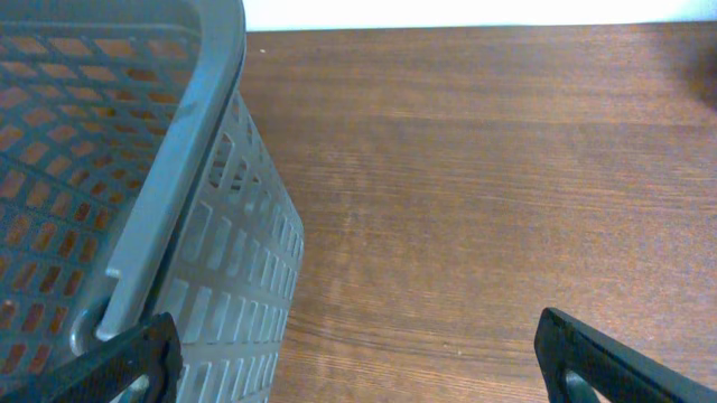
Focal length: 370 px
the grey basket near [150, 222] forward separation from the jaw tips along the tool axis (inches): 1.3
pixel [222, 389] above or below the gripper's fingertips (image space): below
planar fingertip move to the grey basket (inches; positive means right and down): (-2.7, -0.6)
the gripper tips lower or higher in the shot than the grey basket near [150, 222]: lower
